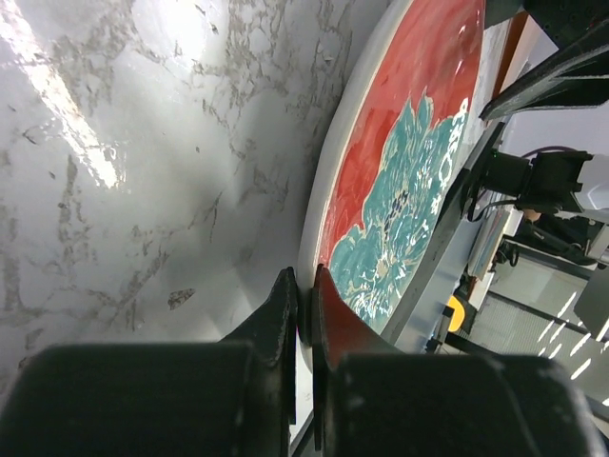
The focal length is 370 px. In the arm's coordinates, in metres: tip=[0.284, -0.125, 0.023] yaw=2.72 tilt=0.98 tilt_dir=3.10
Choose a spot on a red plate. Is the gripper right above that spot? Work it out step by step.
Red plate: pixel (409, 162)
Spot straight below the gripper: (268, 259)
Error right in the image ≈ 0.124 m
Error up in the image ≈ 0.005 m
Image right, in the arm's axes = (cos(yaw), sin(yaw)) = (cos(2.72), sin(2.72)) = (-0.912, 0.409)
Image up, in the arm's axes = (-sin(yaw), cos(yaw)) = (-0.409, -0.912)
Move = error right × image right + error up × image up = 0.124 × (-0.912, 0.409) + 0.005 × (-0.409, -0.912) = (-0.115, 0.046) m
Goal = tip + move = (0.284, -0.125) + (-0.115, 0.046) = (0.169, -0.079) m
Distance to move = √((-0.115)² + 0.046²) = 0.124 m
Lined up (within 0.02 m)? 0.124 ≥ 0.02, so no
